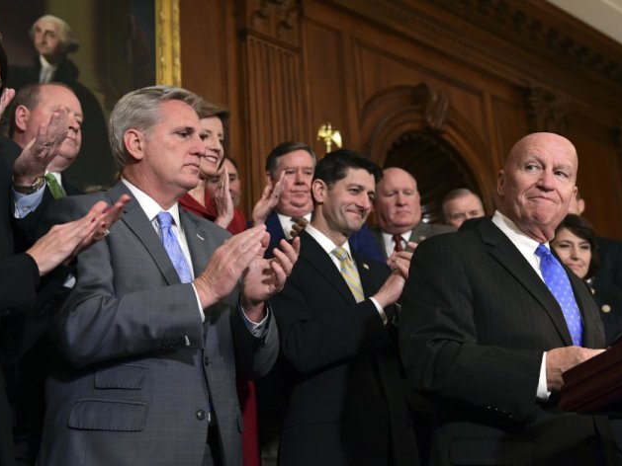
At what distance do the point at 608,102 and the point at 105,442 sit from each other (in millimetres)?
8319

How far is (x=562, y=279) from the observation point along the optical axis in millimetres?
2421

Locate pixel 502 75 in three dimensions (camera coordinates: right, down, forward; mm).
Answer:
(1880, -1545, 7820)

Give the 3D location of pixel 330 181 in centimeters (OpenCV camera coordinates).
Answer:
(8, -22, 338)

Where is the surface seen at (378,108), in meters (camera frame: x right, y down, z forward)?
(0.55, -1.03, 6.55)

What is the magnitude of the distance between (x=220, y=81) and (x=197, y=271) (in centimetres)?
329

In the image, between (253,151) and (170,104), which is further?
(253,151)

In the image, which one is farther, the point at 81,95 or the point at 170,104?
the point at 81,95

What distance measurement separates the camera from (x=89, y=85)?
15.3ft

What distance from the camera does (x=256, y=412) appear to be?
9.53 feet

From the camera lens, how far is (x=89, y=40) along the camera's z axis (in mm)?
4744

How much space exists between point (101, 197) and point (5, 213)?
31 cm

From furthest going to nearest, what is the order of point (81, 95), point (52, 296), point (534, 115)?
point (534, 115), point (81, 95), point (52, 296)

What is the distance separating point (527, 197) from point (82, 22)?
324cm

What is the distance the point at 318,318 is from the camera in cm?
270

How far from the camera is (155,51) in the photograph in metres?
5.00

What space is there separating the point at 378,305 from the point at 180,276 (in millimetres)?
733

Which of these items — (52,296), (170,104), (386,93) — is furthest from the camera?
(386,93)

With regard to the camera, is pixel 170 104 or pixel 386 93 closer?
pixel 170 104

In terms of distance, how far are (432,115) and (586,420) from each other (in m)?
5.06

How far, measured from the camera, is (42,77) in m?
4.49

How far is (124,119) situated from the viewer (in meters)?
2.49

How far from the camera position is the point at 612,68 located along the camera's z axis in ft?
29.1
